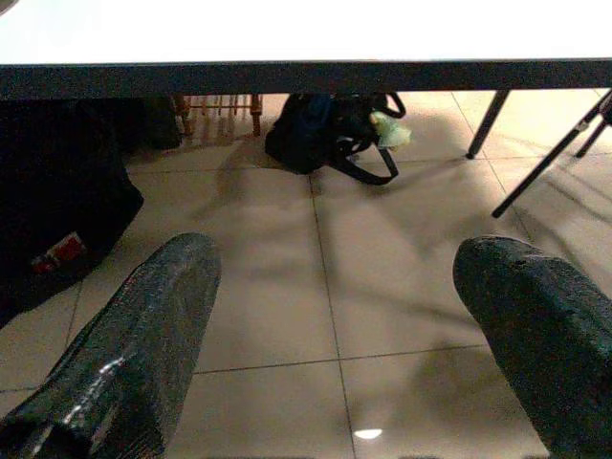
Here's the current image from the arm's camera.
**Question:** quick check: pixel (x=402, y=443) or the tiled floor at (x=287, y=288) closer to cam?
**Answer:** pixel (x=402, y=443)

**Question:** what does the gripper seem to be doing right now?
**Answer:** nothing clear, it's open and empty

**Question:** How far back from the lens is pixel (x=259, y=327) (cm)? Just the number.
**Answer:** 82.8

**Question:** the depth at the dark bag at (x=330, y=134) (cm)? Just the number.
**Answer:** 103.2

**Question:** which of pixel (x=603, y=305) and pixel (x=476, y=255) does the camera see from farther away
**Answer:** pixel (x=476, y=255)

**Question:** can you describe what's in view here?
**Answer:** two dark gripper fingers reach in from the bottom over a beige tiled floor, with the edge of a white surface across the top. a dark bag with straps sits on the floor further back, and a big dark item with a small red patch is on the left. some thin dark legs stand at the upper right.

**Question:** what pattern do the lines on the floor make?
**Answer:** a grid of large tiles

